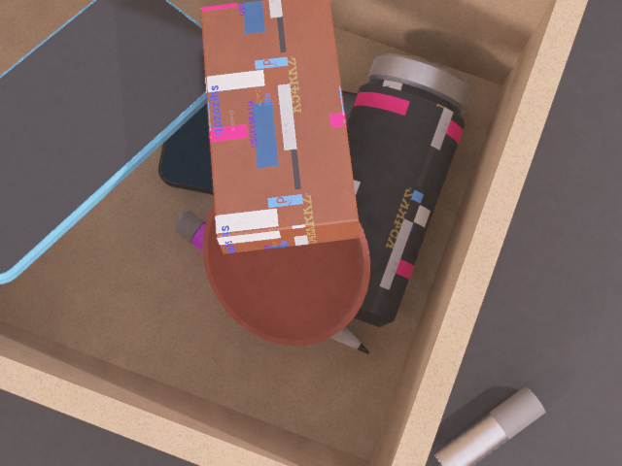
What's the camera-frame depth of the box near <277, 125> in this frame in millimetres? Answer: 440 mm.
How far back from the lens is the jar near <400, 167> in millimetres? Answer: 520 mm.
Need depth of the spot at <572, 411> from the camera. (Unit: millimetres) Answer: 571 mm.
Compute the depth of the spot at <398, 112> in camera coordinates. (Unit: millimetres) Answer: 522 mm.
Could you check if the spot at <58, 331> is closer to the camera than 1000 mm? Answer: Yes.
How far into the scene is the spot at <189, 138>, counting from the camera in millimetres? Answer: 588 mm.
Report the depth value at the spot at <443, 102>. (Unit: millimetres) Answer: 528 mm.
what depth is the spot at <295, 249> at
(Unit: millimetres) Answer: 515 mm.
